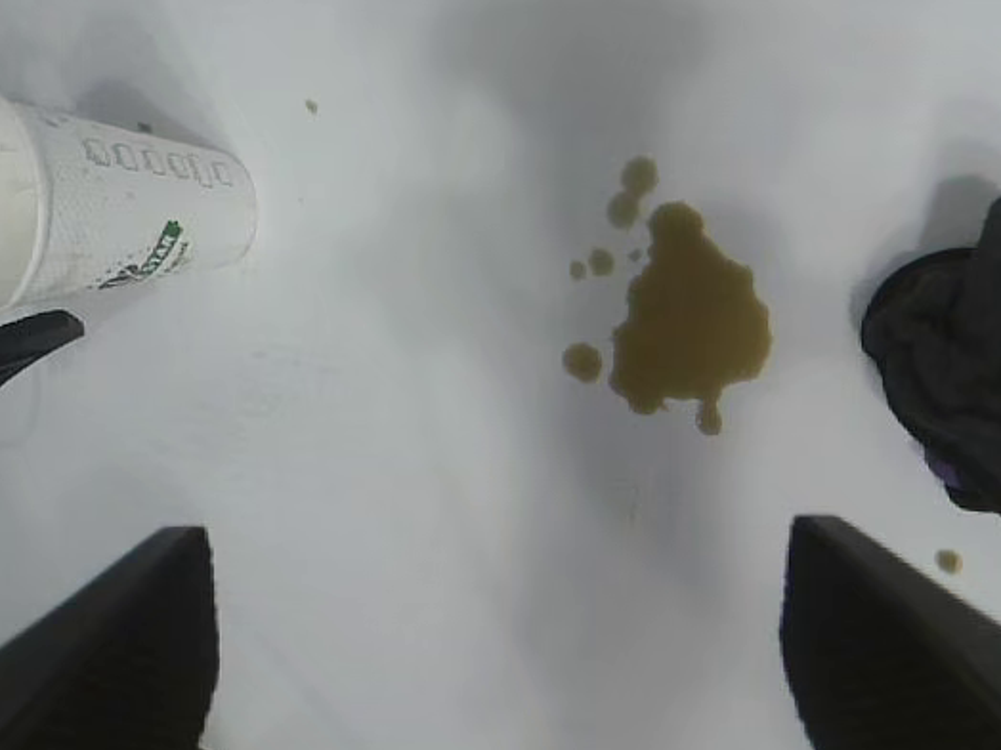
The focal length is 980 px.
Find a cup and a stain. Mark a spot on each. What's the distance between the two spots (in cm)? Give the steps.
Cup: pixel (46, 203), depth ≈ 31.6 cm
Stain: pixel (581, 359), depth ≈ 36.4 cm
Gap across the image ≈ 18.4 cm
Depth gap = 36.4 - 31.6 = 4.8 cm
Straight-line distance = √(gap across the image² + depth gap²) = √(18.4² + 4.8²) = 19.0 cm
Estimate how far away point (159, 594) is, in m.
0.102
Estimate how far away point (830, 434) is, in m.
0.315
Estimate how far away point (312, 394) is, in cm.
44.2
